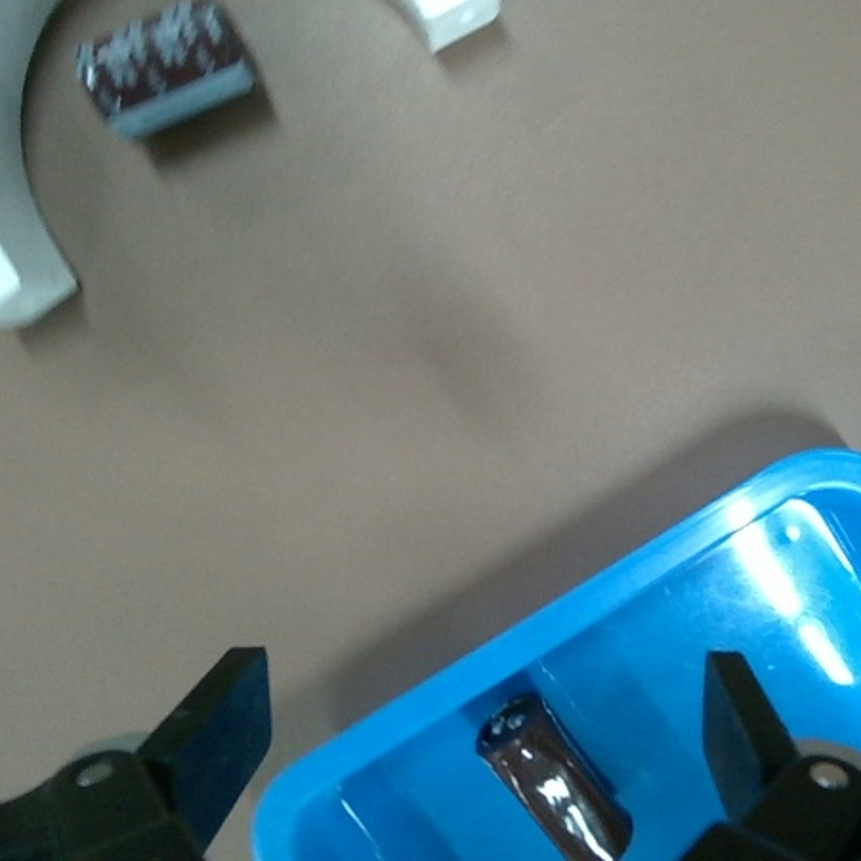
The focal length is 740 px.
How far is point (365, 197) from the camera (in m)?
0.257
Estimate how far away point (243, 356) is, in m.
0.264
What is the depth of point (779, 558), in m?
0.278
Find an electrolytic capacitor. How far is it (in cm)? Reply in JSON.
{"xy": [524, 745], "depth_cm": 25.7}
